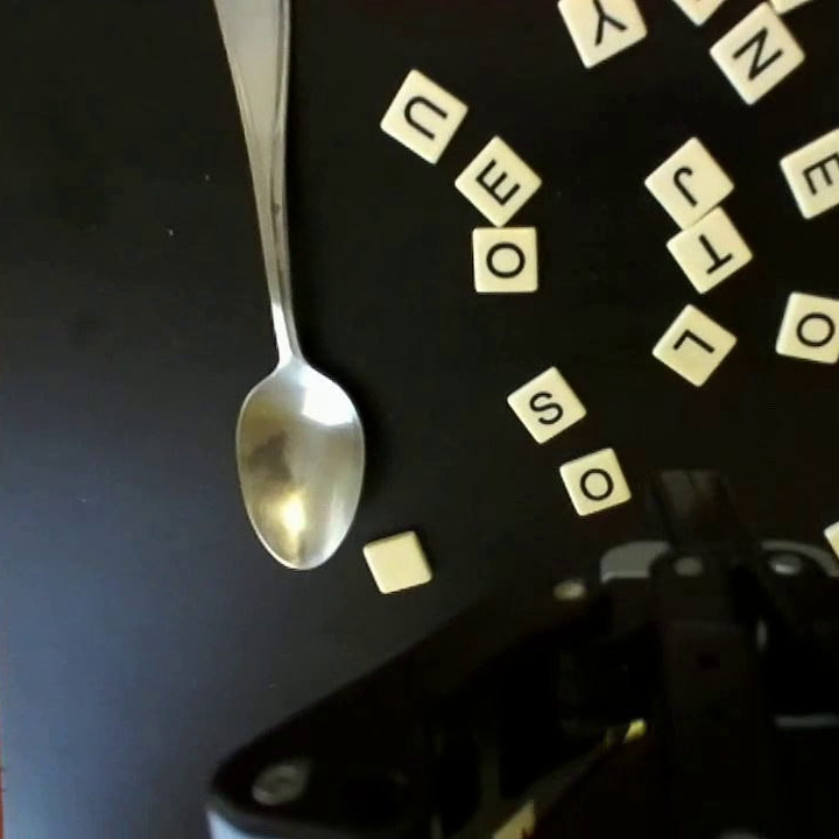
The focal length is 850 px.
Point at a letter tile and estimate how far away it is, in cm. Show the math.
Location: (695, 346)
Edges: (674, 372), (713, 321)
Size in the image = √((713 - 674)² + (372 - 321)²) = 64 px
Actual size ≈ 1.9 cm
Distance = focal length × actual size / size in the image = 850 × 1.9 / 64 = 25.2 cm
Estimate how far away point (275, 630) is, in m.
0.308
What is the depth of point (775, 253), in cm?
25.4
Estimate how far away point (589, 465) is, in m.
0.280
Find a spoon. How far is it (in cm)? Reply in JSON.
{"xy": [302, 466], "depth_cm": 27.0}
